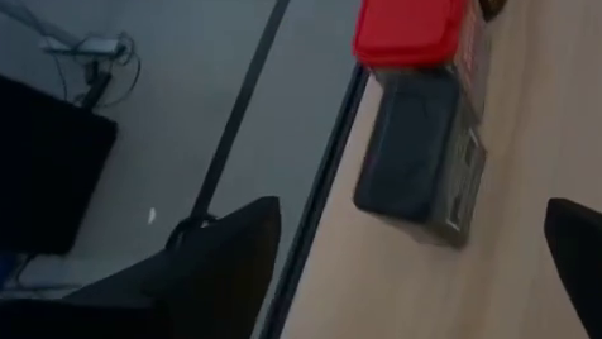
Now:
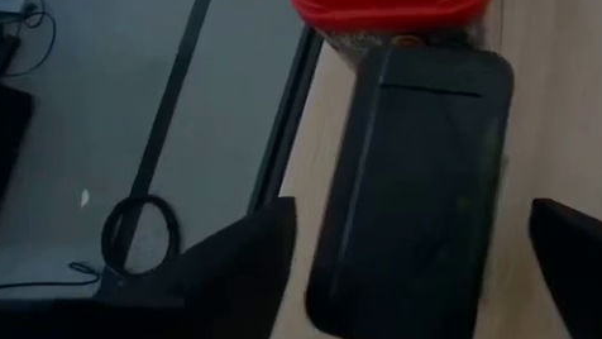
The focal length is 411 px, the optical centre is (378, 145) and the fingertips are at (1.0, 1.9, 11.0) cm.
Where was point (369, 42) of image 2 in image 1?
[393, 74]
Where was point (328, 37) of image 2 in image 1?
[372, 73]
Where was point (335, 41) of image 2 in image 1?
[377, 75]
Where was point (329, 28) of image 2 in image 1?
[374, 67]
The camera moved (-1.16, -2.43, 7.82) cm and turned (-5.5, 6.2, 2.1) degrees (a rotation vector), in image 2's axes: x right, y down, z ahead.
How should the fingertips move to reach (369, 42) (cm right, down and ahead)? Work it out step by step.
Match in image 1: (393, 74)
Lens distortion: small
With the camera's turn undone = (393, 74) rotated by (5.5, -6.2, -2.1) degrees = (345, 33)
Shift in x = 345 - 369 = -24 px
Pixels from centre = 345 - 378 = -33 px
Depth = (focal length * move right - pixels from centre * move ahead) / shift = (411 * (-1.16) - (-33) * 7.82) / (-24) = (-476.76 - (-258.06)) / (-24) = -218.7 / (-24) = 9.1 cm
Right of the camera = (x - centre x) * depth / focal length = (369 - 378) * 9.1 / 411 = -0.2 cm
Down from the camera = (y - centre y) * depth / focal length = (42 - 145) * 9.1 / 411 = -2.3 cm
From the fingertips = (right, down, depth) - fingertips = (-0.2, -2.3, 9.1) - (1.0, 1.9, 11.0) = (-1.2, -4.2, -1.9) cm
Is that point where the fingertips would close? no
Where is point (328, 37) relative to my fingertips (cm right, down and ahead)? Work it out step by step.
Match in image 1: (372, 73)
Lens distortion: small
With the camera's turn undone = (372, 73) rotated by (5.5, -6.2, -2.1) degrees = (323, 32)
Shift in x = 323 - 328 = -5 px, too small to triangulate
Depth by eye ~ 9.5 cm
Right of the camera = (x - centre x) * depth / focal length = (328 - 378) * 9.5 / 411 = -1.2 cm
Down from the camera = (y - centre y) * depth / focal length = (37 - 145) * 9.5 / 411 = -2.5 cm
From the fingertips = (right, down, depth) - fingertips = (-1.2, -2.5, 9.5) - (1.0, 1.9, 11.0) = (-2.2, -4.4, -1.5) cm
Is that point where the fingertips would close? no
